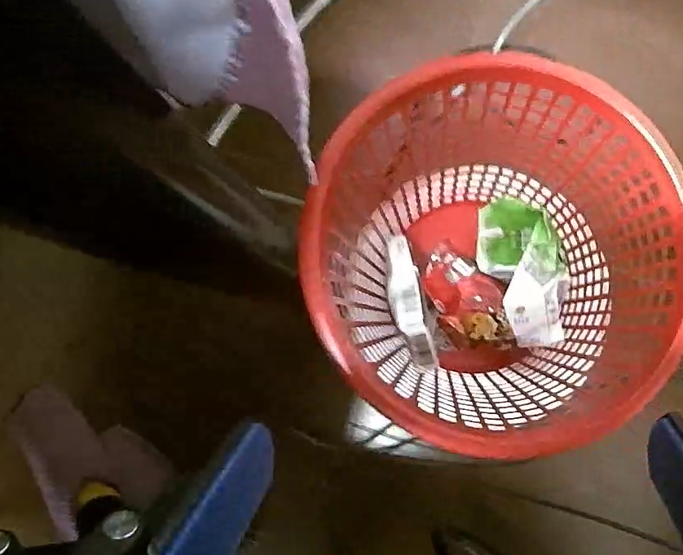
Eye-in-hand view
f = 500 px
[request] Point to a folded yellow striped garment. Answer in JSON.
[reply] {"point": null}
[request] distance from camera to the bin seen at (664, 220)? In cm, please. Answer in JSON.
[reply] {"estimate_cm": 23.7}
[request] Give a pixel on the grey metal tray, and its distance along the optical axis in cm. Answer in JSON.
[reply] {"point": null, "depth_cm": null}
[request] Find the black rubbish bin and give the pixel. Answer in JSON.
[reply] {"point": null}
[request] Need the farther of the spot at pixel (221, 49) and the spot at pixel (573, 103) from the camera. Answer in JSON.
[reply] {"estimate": "spot at pixel (573, 103)"}
